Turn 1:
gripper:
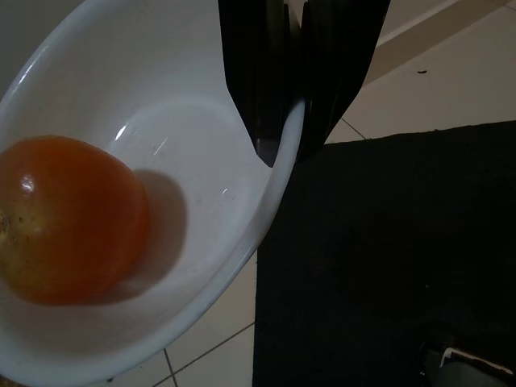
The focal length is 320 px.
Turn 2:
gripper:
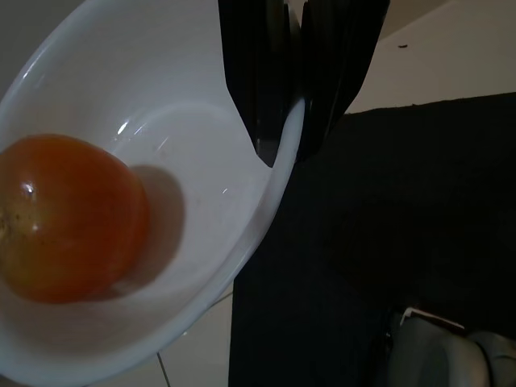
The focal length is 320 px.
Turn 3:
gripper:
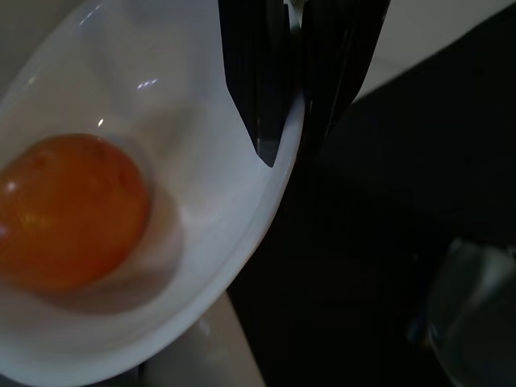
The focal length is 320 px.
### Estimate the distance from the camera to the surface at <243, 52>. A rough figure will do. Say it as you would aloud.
seven centimetres

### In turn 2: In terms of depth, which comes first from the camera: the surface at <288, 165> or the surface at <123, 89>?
the surface at <288, 165>

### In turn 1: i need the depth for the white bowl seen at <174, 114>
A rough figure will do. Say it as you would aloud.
fifteen centimetres

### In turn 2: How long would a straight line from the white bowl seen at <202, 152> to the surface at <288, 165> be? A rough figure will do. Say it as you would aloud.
eight centimetres

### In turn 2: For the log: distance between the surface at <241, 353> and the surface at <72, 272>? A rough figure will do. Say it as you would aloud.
forty-one centimetres

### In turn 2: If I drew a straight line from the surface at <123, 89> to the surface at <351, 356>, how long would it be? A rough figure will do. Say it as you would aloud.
forty-three centimetres

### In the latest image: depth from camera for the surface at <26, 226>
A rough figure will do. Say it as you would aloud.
eleven centimetres

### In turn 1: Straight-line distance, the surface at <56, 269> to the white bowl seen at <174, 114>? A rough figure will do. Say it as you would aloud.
nine centimetres

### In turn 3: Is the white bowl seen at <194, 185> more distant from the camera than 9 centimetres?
yep

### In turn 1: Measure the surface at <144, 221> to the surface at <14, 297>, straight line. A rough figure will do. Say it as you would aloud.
five centimetres

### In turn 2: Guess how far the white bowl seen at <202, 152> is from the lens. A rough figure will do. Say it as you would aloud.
fourteen centimetres

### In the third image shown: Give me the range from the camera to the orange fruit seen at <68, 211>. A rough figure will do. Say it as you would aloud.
eleven centimetres

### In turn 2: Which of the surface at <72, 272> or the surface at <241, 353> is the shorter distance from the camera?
the surface at <72, 272>

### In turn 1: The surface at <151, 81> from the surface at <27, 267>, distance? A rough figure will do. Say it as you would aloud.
ten centimetres

